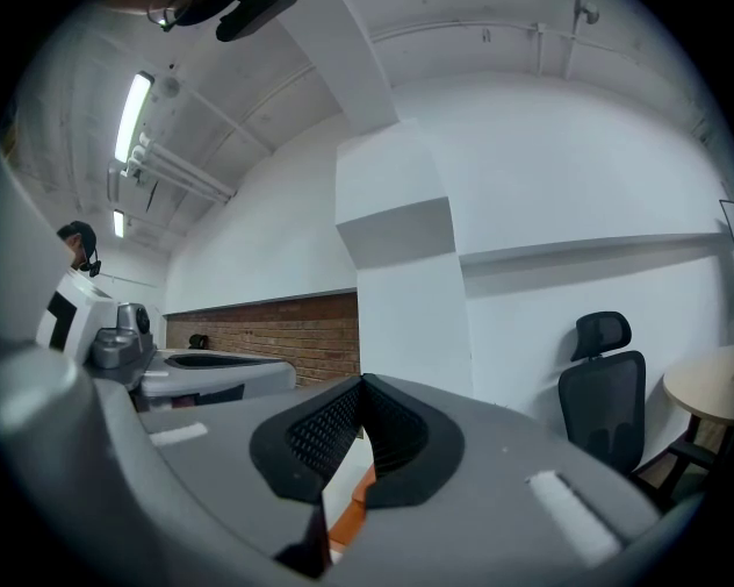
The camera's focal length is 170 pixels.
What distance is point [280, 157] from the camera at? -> About 1.343 meters
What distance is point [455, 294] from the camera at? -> About 0.568 meters
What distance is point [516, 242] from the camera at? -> About 0.522 meters
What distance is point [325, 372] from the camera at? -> About 0.936 meters
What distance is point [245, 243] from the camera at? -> About 1.245 meters
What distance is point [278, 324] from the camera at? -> About 1.130 meters
